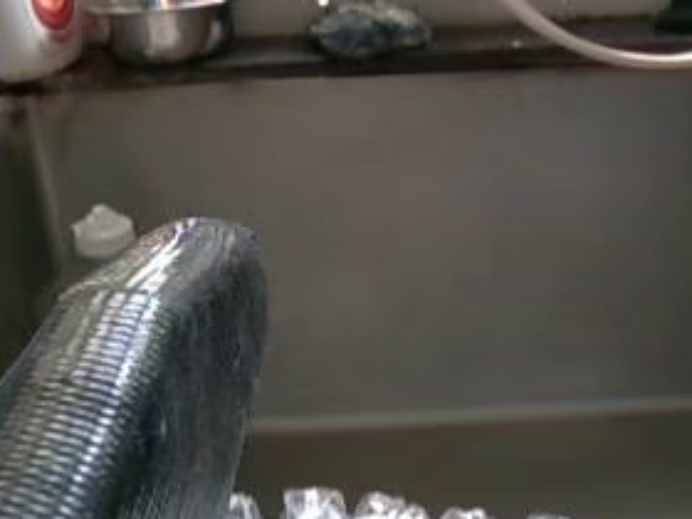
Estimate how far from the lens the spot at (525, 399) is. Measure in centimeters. Roughly 60 centimeters
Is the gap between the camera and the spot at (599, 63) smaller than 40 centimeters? No
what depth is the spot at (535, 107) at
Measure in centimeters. Roughly 53 centimeters
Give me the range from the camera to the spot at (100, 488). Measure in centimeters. Roughly 6 centimeters
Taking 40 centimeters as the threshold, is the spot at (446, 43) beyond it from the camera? Yes
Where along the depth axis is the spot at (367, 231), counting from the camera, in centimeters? Roughly 57 centimeters
